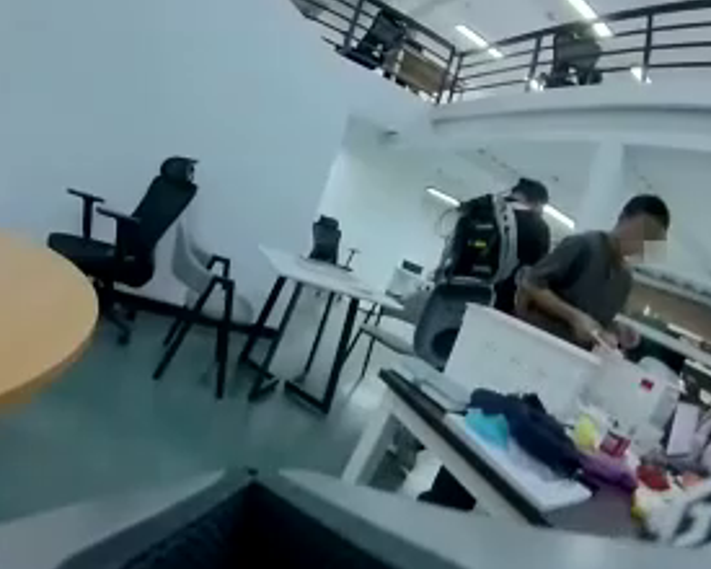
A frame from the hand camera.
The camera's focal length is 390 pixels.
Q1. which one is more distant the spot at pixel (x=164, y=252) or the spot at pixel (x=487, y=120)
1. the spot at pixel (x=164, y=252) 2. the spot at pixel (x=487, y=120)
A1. 2

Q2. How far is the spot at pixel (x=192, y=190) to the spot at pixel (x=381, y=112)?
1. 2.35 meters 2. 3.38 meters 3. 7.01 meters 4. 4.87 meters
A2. 2

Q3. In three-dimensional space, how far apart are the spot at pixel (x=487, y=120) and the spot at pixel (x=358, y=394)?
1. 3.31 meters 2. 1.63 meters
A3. 1

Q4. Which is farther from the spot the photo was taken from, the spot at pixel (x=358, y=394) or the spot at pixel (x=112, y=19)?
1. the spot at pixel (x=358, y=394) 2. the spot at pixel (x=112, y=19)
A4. 1

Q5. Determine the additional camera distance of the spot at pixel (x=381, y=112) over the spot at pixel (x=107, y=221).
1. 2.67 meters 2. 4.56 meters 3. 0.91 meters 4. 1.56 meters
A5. 1

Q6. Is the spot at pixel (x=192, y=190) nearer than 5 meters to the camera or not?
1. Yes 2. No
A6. 1

